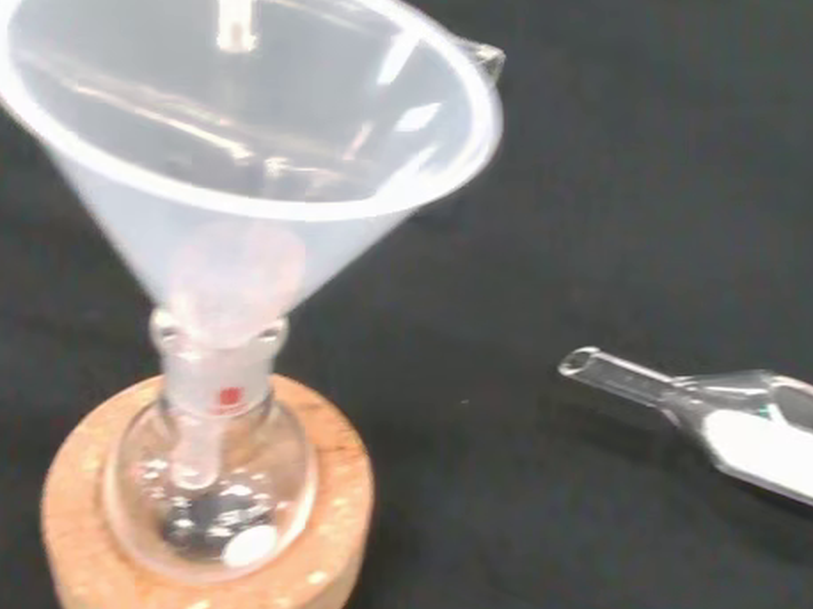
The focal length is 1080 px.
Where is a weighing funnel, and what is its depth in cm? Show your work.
Position in the image: (762, 430)
Endpoints: (708, 457), (740, 372)
Apparent span = sqrt((740 - 708)**2 + (457 - 372)**2) = 91 px
Physical span ~ 2.9 cm
Depth = focal length * physical span / apparent span = 1080 * 2.9 / 91 = 34.4 cm
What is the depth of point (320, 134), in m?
0.22
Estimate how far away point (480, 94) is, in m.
0.21
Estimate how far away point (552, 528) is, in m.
0.32
